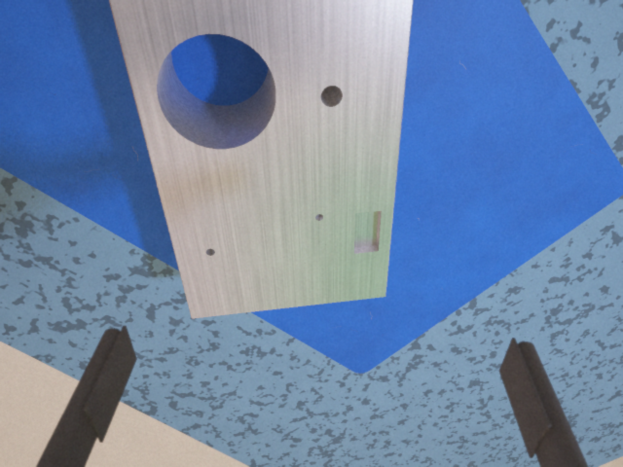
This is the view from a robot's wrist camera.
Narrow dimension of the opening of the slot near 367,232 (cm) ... 1.4
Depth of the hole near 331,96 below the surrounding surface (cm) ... 1.7
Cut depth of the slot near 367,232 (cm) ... 0.6
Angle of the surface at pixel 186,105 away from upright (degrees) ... 0
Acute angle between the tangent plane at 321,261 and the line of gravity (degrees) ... 90
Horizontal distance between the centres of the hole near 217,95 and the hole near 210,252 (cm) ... 8.4
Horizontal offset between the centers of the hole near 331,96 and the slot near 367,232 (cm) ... 7.8
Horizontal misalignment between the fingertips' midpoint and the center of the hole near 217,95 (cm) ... 3.6
